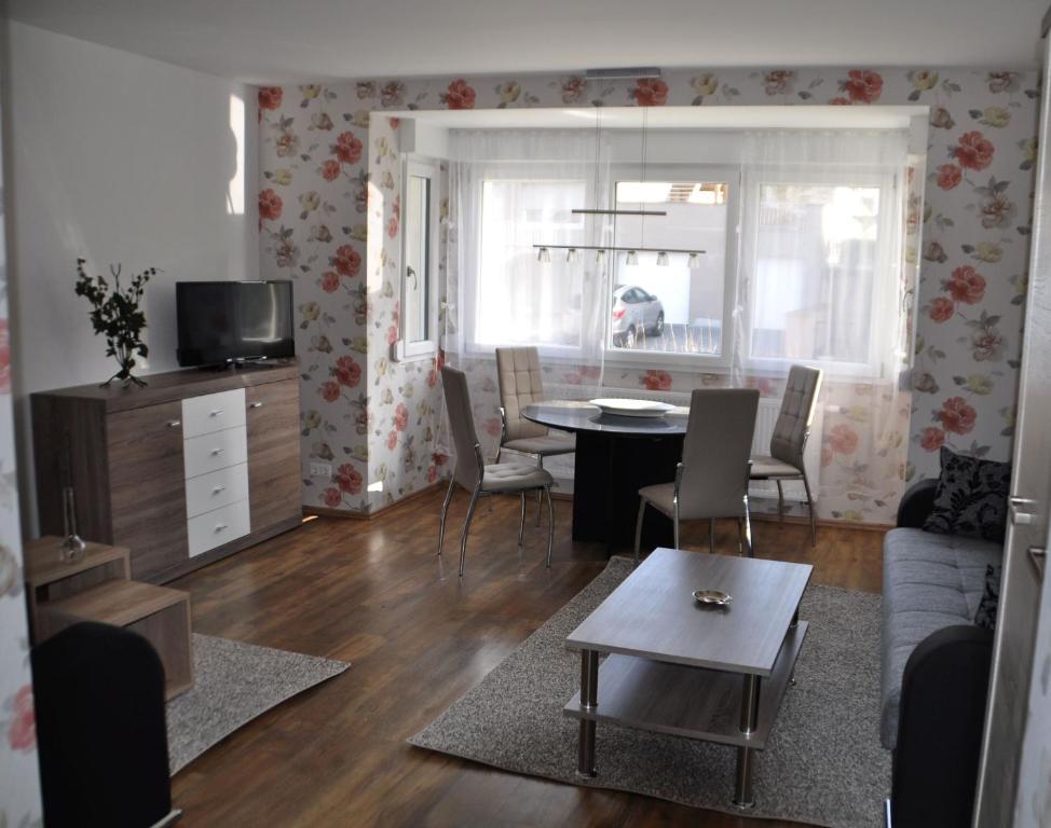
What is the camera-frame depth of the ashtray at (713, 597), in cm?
339.5
